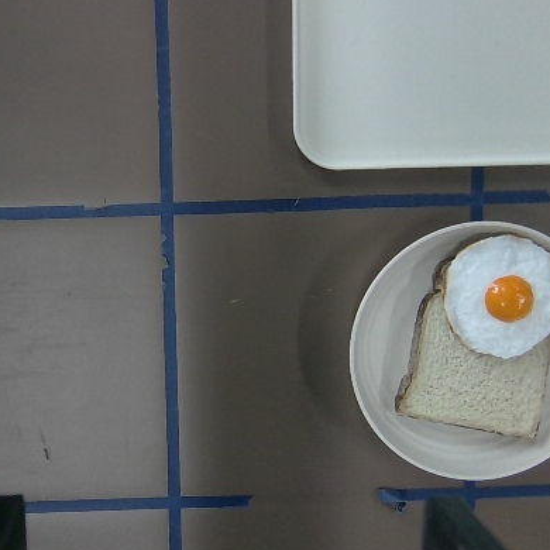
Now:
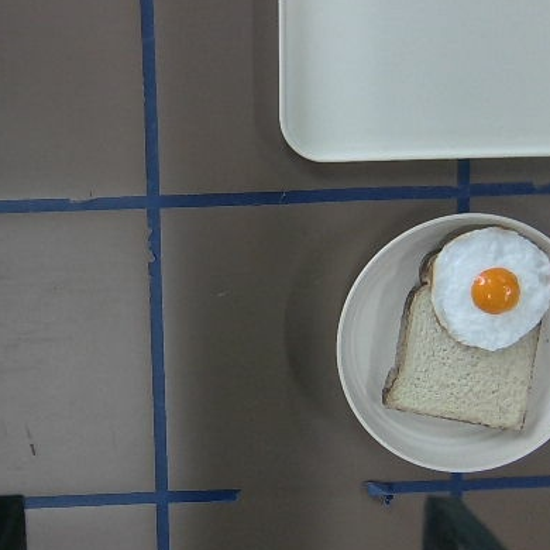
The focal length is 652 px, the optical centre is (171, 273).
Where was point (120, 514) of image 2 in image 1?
[133, 518]
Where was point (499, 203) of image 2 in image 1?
[513, 211]
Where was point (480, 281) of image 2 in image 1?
[493, 289]
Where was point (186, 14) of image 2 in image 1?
[201, 23]
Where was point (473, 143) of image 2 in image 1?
[486, 150]
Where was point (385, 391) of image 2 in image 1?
[398, 398]
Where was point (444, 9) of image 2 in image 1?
[458, 17]
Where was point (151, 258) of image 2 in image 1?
[165, 265]
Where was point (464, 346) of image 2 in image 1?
[478, 354]
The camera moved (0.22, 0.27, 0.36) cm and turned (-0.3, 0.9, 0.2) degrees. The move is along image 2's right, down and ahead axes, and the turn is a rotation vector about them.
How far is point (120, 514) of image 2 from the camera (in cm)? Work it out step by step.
Match in image 1: (133, 518)
Lens distortion: small
Without the rotation = (133, 518) rotated by (0.3, -0.9, -0.2) degrees = (124, 515)
Disparity in x = 124 - 120 = 4 px, too small to triangulate
Depth ≈ 53.7 cm
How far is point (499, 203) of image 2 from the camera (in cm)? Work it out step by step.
Match in image 1: (513, 211)
Lens distortion: small
Without the rotation = (513, 211) rotated by (0.3, -0.9, -0.2) degrees = (500, 207)
Disparity in y = 207 - 203 = 4 px, too small to triangulate
Depth ≈ 51.2 cm
